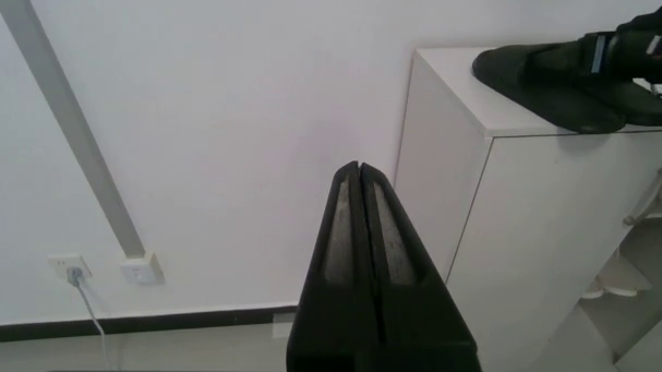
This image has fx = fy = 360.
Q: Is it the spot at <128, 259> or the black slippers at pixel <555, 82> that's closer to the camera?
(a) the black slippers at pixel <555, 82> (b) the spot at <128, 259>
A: a
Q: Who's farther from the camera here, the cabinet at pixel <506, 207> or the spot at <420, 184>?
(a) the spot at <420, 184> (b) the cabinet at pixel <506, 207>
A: a
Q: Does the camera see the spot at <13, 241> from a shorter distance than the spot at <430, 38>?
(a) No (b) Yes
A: a
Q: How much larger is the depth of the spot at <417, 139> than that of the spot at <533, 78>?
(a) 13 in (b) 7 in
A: b
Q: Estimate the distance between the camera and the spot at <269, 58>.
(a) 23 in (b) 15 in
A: a
